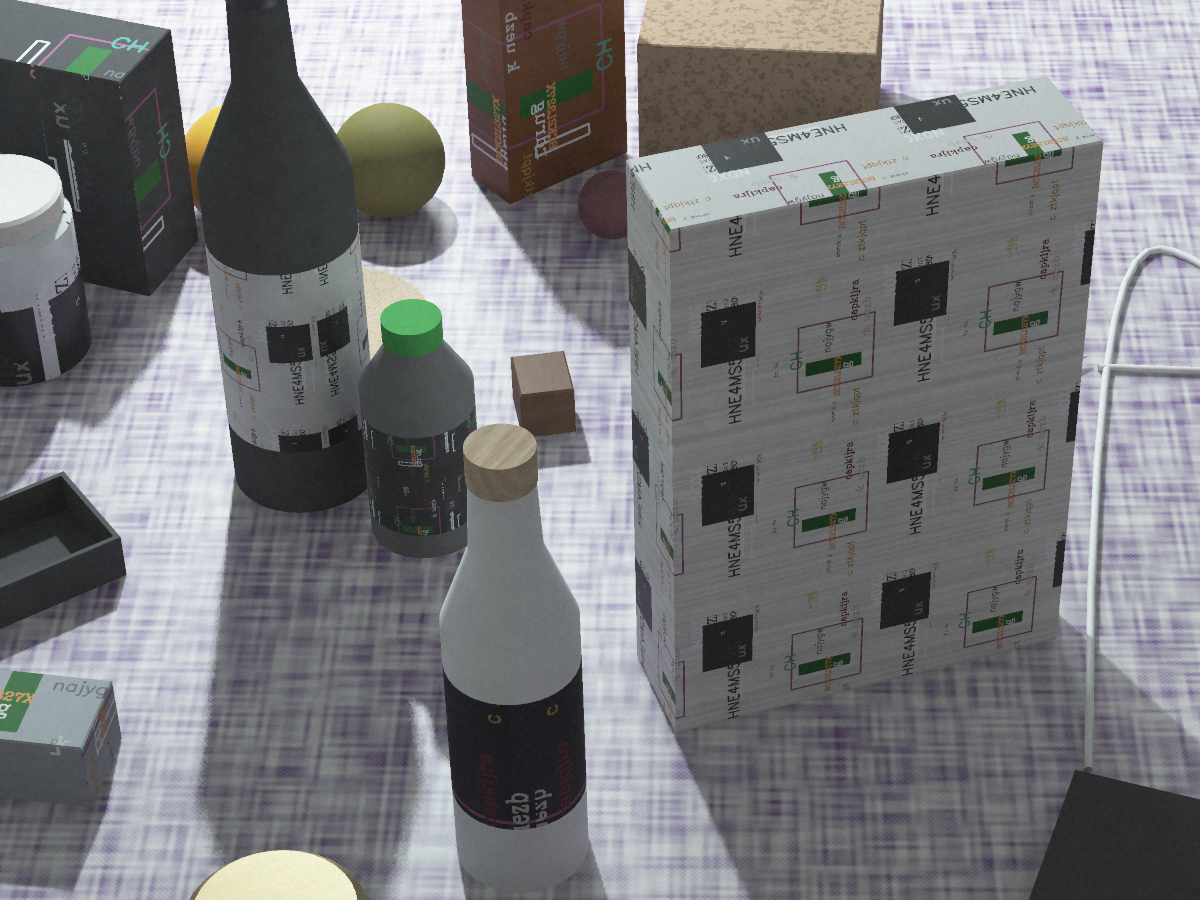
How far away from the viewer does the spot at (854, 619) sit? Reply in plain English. Roughly 141 centimeters.
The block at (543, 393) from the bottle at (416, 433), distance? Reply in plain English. Looks like 13 centimeters.
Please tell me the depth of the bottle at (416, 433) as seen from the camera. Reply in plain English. I'd estimate 148 centimeters.
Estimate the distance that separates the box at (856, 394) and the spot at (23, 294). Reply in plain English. About 50 centimeters apart.
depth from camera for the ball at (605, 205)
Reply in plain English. Roughly 172 centimeters from the viewpoint.
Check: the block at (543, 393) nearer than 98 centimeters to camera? No.
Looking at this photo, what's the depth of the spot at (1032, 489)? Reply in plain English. Around 140 centimeters.
